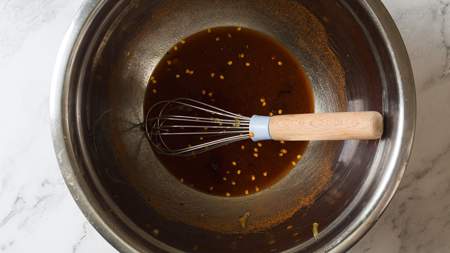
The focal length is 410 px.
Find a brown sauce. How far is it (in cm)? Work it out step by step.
Position in the image: (234, 90)
Opposite edges: (220, 28), (249, 193)
Apparent size = √((249 − 220)² + (193 − 28)²) = 168 px
Actual size ≈ 16.1 cm
Distance = focal length × actual size ÷ apparent size = 410 × 16.1 ÷ 168 = 39.3 cm
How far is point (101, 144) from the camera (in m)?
0.34
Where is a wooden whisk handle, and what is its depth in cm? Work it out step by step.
Position in the image: (326, 126)
Opposite edges: (269, 127), (382, 125)
Apparent size = √((382 − 269)² + (127 − 125)²) = 113 px
Actual size ≈ 8.3 cm
Distance = focal length × actual size ÷ apparent size = 410 × 8.3 ÷ 113 = 30.1 cm
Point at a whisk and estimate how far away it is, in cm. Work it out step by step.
Position in the image: (233, 127)
Opposite edges: (145, 127), (382, 126)
Apparent size = √((382 − 145)² + (127 − 126)²) = 237 px
Actual size ≈ 21.3 cm
Distance = focal length × actual size ÷ apparent size = 410 × 21.3 ÷ 237 = 36.8 cm
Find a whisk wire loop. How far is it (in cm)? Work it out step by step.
Position in the image: (192, 126)
Opposite edges: (145, 125), (248, 128)
Apparent size = √((248 − 145)² + (128 − 125)²) = 103 px
Actual size ≈ 9.9 cm
Distance = focal length × actual size ÷ apparent size = 410 × 9.9 ÷ 103 = 39.4 cm
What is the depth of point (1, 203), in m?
0.38
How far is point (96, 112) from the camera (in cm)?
34.3
